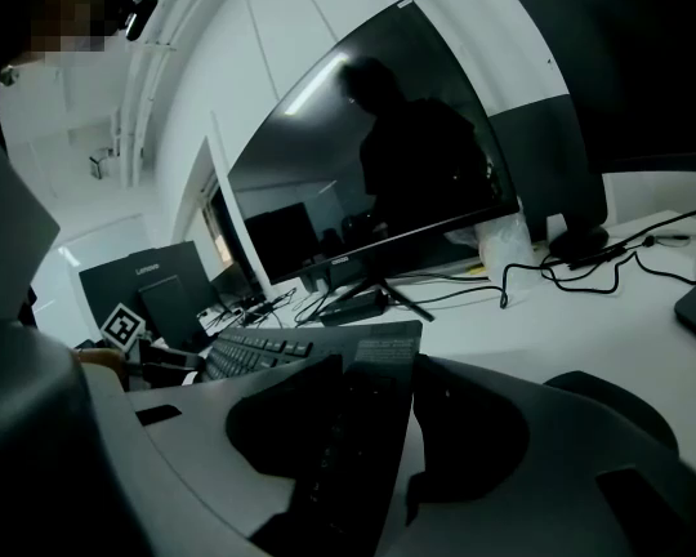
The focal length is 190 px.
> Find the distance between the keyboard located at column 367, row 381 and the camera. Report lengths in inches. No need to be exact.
Somewhere near 4 inches.
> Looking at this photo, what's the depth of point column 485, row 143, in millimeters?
Estimated at 168 millimeters.
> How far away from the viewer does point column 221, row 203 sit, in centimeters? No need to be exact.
Depth: 147 centimeters.
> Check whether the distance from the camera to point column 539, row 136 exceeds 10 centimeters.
yes
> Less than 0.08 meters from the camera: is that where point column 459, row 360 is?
no
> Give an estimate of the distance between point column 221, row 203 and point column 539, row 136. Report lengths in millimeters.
approx 1958 millimeters
